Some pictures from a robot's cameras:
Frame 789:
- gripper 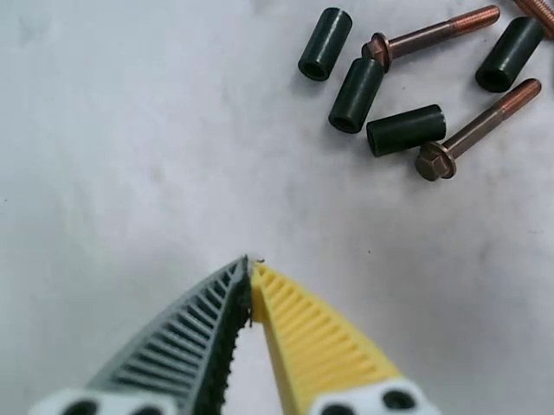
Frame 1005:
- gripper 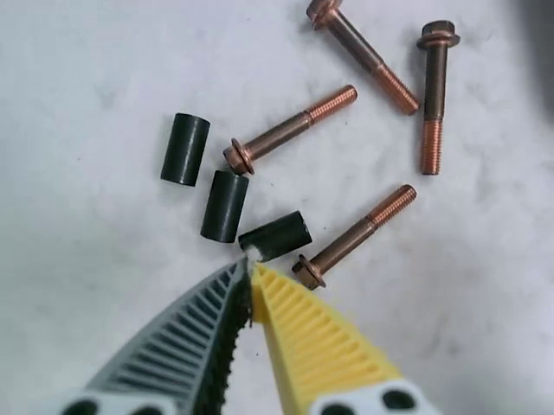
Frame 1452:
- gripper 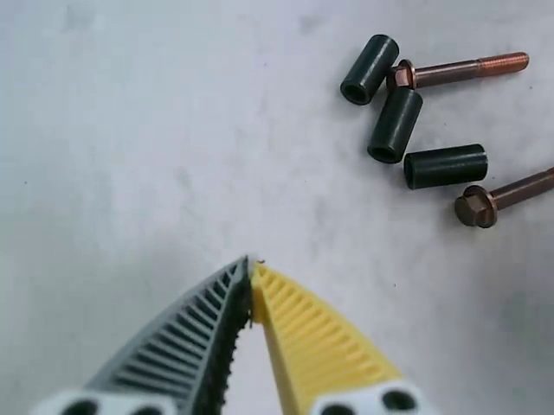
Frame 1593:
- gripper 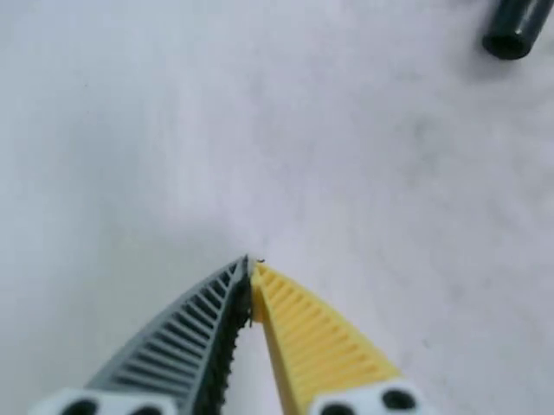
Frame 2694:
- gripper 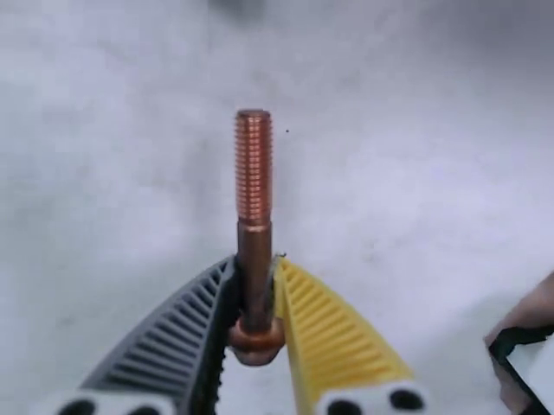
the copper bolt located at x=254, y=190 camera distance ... 0.106 m
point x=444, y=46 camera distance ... 0.121 m
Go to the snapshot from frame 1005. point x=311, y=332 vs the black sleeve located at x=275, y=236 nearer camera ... point x=311, y=332
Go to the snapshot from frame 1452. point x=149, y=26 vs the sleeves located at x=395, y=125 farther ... point x=149, y=26
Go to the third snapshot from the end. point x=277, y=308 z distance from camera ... 0.108 m
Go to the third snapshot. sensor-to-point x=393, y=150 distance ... 0.174 m
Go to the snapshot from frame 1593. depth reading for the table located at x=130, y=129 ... 0.168 m
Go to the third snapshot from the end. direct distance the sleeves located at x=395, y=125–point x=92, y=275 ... 0.152 m
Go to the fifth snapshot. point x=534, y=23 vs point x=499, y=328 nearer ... point x=534, y=23
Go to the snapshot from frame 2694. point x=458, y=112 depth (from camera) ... 0.131 m
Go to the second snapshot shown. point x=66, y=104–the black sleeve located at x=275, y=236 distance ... 0.118 m
